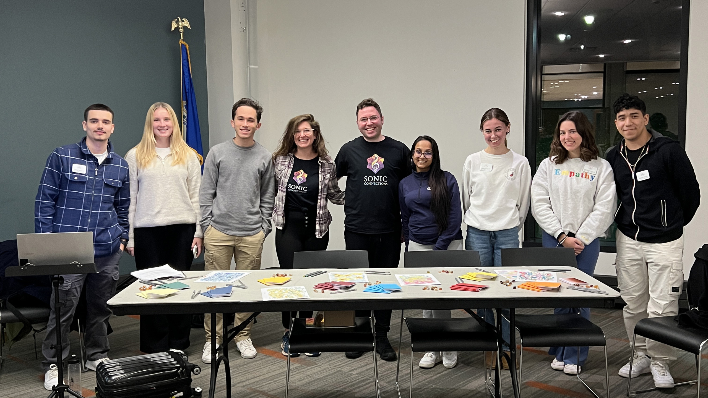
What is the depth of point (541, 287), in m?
2.688
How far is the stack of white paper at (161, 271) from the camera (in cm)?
295.9
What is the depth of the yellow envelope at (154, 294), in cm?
258.8
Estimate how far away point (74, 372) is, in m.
3.496
